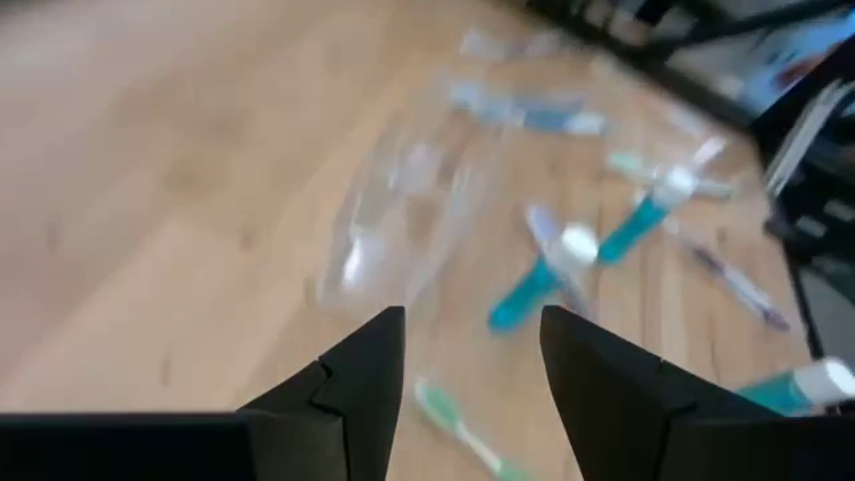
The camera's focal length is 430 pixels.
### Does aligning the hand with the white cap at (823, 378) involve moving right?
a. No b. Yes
b.

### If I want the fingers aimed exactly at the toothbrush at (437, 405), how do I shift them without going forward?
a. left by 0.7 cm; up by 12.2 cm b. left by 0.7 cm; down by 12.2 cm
b.

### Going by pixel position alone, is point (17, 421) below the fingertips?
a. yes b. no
a.

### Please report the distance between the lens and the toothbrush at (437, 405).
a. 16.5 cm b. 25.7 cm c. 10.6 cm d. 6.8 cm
b.

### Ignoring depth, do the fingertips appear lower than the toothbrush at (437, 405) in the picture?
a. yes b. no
b.

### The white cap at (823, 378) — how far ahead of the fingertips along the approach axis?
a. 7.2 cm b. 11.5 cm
b.

